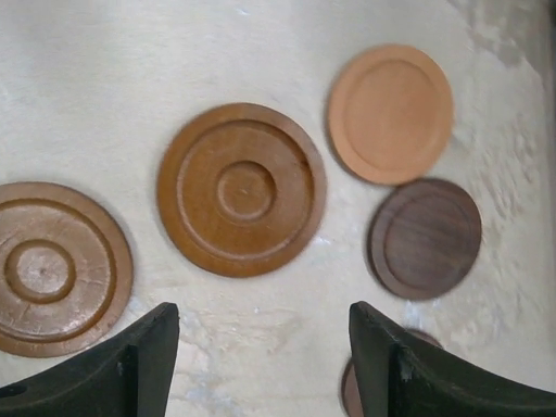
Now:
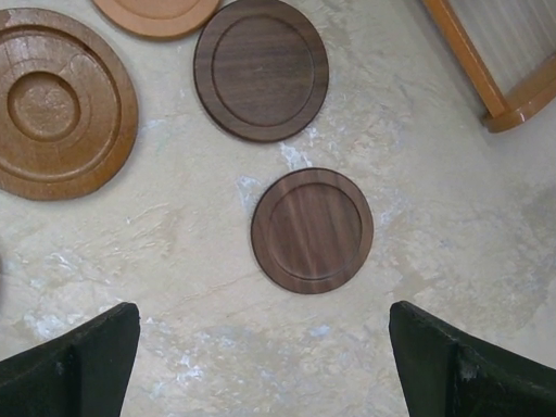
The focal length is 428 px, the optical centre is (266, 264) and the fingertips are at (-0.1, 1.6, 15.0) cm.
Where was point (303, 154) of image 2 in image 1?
[420, 317]
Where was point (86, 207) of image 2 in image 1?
[227, 285]
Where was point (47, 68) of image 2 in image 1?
[264, 163]
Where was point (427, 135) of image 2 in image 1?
[518, 341]
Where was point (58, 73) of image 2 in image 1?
[270, 170]
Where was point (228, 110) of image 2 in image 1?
[385, 259]
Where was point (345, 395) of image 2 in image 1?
out of view
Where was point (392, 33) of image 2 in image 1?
[532, 251]
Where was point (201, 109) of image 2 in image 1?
[363, 247]
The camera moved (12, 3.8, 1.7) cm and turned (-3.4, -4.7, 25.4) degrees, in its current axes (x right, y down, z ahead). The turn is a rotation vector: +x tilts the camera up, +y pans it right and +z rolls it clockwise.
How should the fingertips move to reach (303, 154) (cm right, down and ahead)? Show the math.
In image 1: (420, 317)
Lens distortion: small
With the camera's turn undone = (420, 317) rotated by (3.4, 4.7, -25.4) degrees = (462, 212)
Shift in x = 462 − 303 = 159 px
Pixels from centre = 462 − 266 = 196 px
Depth = (focal length × move right − pixels from centre × move ahead) ÷ shift = (428 × 12 − 196 × 1.7) ÷ 159 = (5136 − 333.2) ÷ 159 = 4802.8 ÷ 159 = 30.2 cm
Right of the camera = (x − centre x) × depth ÷ focal length = (303 − 266) × 30.2 ÷ 428 = 2.6 cm
Down from the camera = (y − centre y) × depth ÷ focal length = (154 − 264) × 30.2 ÷ 428 = -7.8 cm
Offset = (right, down, depth) − fingertips = (2.6, -7.8, 30.2) − (-0.1, 1.6, 15.0) = (2.7, -9.4, 15.2) cm
Between the fingers? no
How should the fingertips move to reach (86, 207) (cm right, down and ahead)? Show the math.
In image 1: (227, 285)
Lens distortion: small
With the camera's turn undone = (227, 285) rotated by (3.4, 4.7, -25.4) degrees = (268, 267)
Shift in x = 268 − 86 = 182 px
Pixels from centre = 268 − 266 = 2 px
Depth = (focal length × move right − pixels from centre × move ahead) ÷ shift = (428 × 12 − 2 × 1.7) ÷ 182 = (5136 − 3.4) ÷ 182 = 5132.6 ÷ 182 = 28.2 cm
Right of the camera ≈ -12.0 cm
Down from the camera ≈ -3.7 cm
Offset = (right, down, depth) − fingertips = (-12.0, -3.7, 28.2) − (-0.1, 1.6, 15.0) = (-11.9, -5.3, 13.2) cm
Between the fingers? no
